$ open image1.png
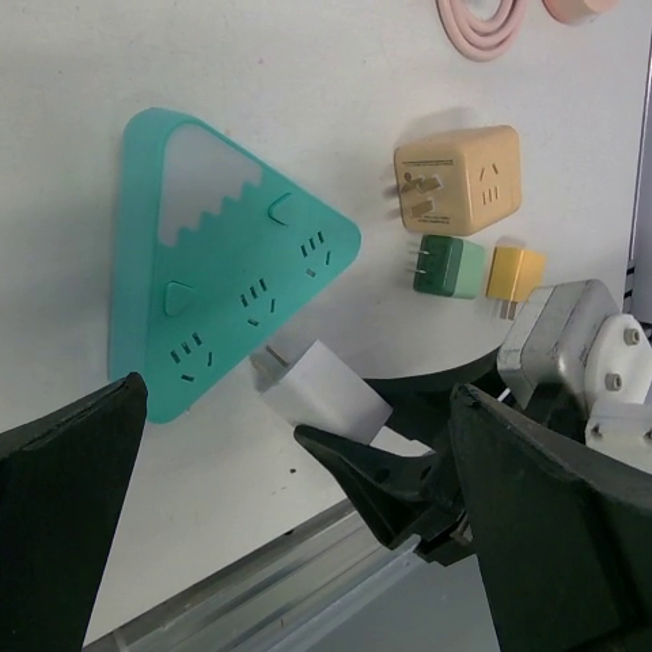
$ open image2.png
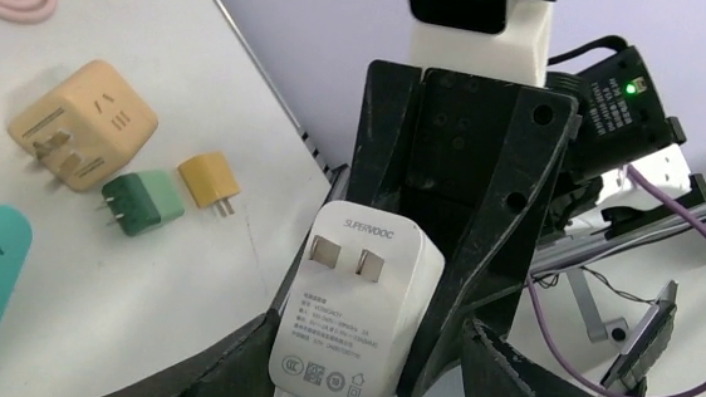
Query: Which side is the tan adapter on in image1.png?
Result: Right
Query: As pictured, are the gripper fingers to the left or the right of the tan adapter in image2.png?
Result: Right
